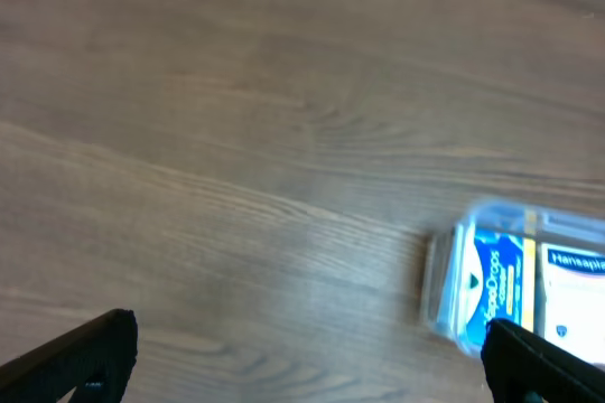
With respect to the gripper, is the container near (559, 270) located on the left or on the right?
right

How far is it, along the gripper's heading, from the fingertips to the container? A rough figure will do.
9 in

